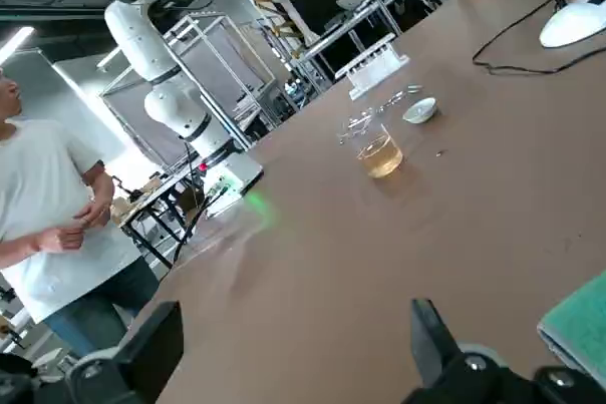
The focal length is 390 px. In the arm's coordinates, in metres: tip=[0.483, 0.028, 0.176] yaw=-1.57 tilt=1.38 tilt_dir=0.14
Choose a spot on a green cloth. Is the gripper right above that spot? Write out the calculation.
Green cloth: pixel (593, 331)
Going straight down, the gripper lands: below the picture
Offset right in the picture ≈ 0.098 m
Offset up in the picture ≈ 0.065 m
Picture right, in the arm's axes = (cos(yaw), sin(yaw)) = (cos(-1.57), sin(-1.57)) = (0.001, -1.000)
Picture up, in the arm's axes = (-sin(yaw), cos(yaw)) = (1.000, 0.001)
Move = offset right × picture right + offset up × picture up = 0.098 × (0.001, -1.000) + 0.065 × (1.000, 0.001) = (0.065, -0.098) m
New position = tip + move = (0.483, 0.028) + (0.065, -0.098) = (0.548, -0.070) m
Distance to move = √(0.065² + (-0.098)²) = 0.118 m
Lined up (within 0.02 m)? 0.118 ≥ 0.02, so no
